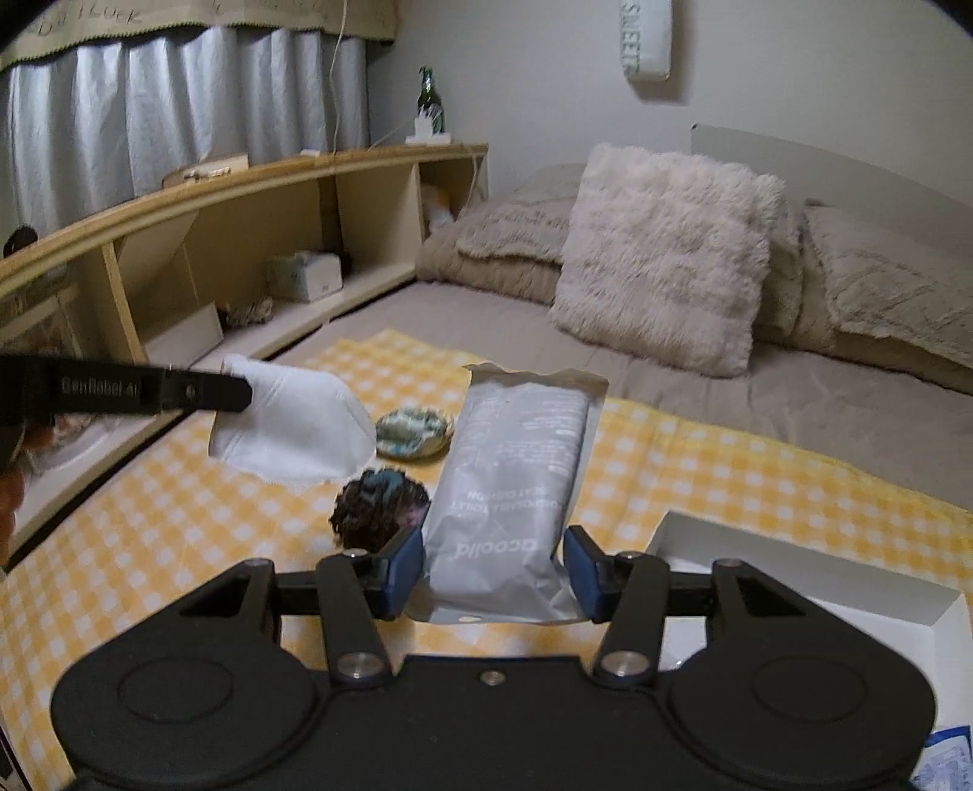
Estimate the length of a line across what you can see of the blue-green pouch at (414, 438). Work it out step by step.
Physical size: about 6.2 cm
Edge pixels: (413, 406), (415, 461)
Size in pixels = sqrt((415 - 413)^2 + (461 - 406)^2) = 55 px
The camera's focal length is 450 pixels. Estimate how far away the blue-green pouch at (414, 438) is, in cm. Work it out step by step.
Distance from the camera = focal length * physical size / size in pixels = 450 * 6.2 / 55 = 50.7 cm
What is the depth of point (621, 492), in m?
0.44
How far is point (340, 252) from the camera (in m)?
1.05
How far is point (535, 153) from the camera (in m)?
1.07
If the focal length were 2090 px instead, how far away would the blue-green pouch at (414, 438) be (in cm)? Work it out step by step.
Distance from the camera = focal length * physical size / size in pixels = 2090 * 6.2 / 55 = 235.6 cm
